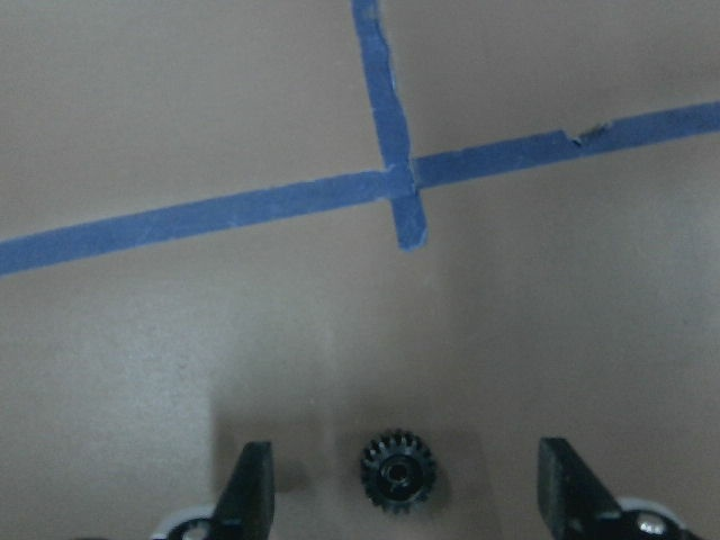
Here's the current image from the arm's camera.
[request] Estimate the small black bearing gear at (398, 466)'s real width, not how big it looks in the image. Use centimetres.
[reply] I'd estimate 2.2 cm.
